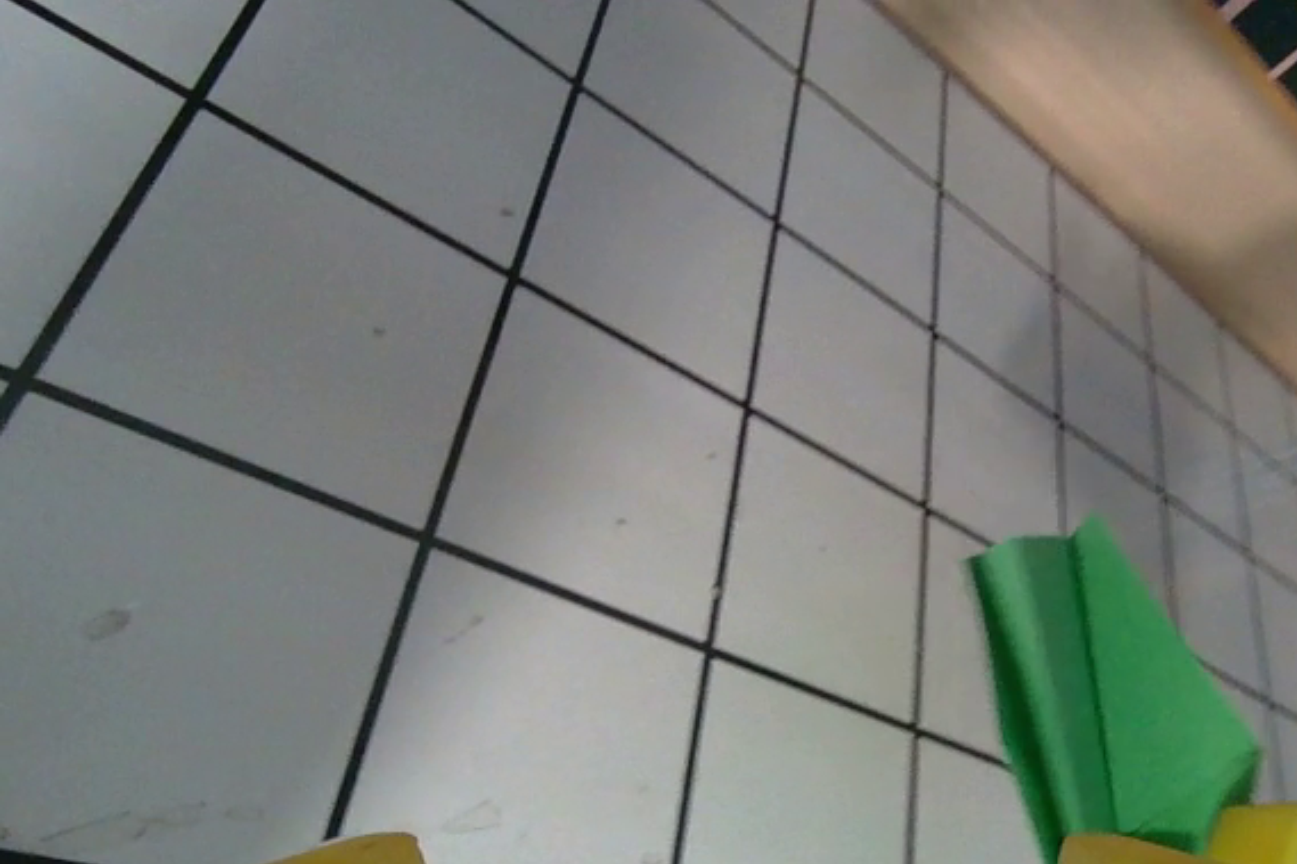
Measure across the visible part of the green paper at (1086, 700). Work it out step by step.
Real span ~ 6.0 cm
Edges: (1001, 730), (1197, 663)
Apparent span = sqrt((1197 - 1001)**2 + (730 - 663)**2) = 207 px
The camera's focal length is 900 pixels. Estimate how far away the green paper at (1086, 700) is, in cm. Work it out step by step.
Distance from the camera = focal length * real span / apparent span = 900 * 6.0 / 207 = 26.1 cm
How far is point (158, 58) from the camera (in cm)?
25.0
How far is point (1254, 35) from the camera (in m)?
0.520
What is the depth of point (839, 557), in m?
0.354
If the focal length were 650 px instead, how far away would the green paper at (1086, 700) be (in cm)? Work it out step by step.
Distance from the camera = focal length * real span / apparent span = 650 * 6.0 / 207 = 18.8 cm
